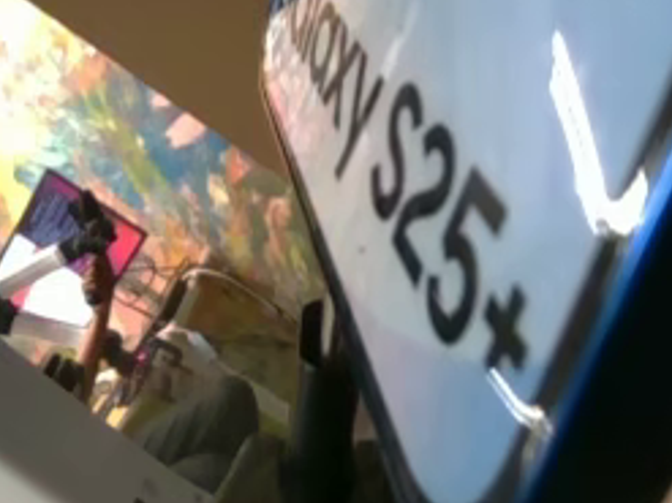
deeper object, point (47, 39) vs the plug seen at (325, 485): point (47, 39)
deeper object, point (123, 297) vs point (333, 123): point (123, 297)
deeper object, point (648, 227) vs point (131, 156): point (131, 156)
